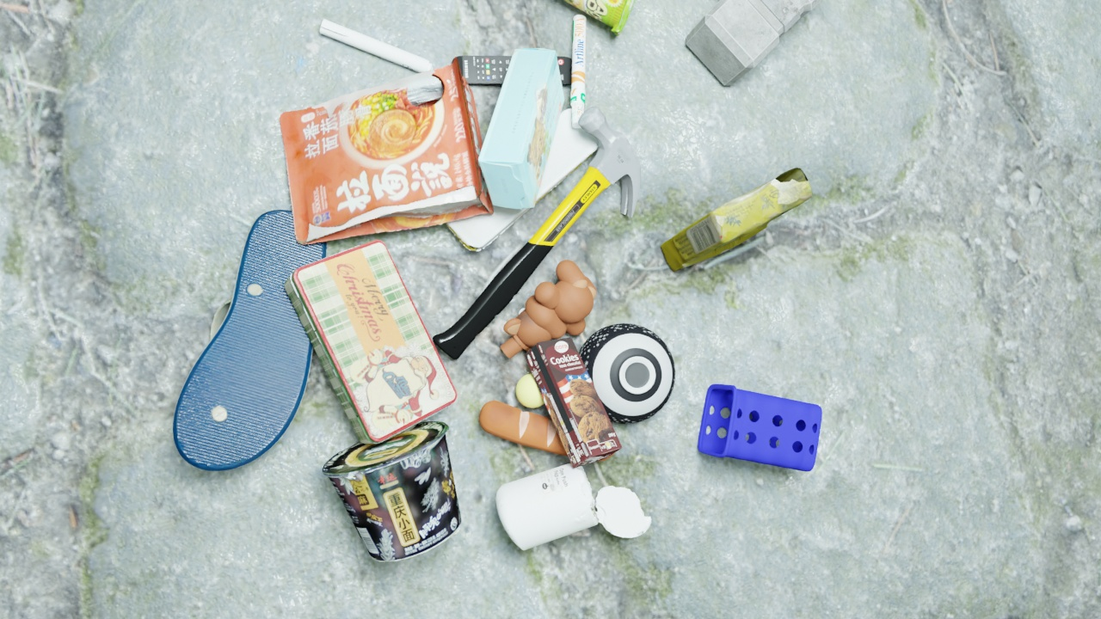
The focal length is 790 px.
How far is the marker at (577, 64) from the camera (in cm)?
93.2
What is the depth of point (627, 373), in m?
0.888
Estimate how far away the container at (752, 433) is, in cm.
93.7
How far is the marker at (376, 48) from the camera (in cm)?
90.9
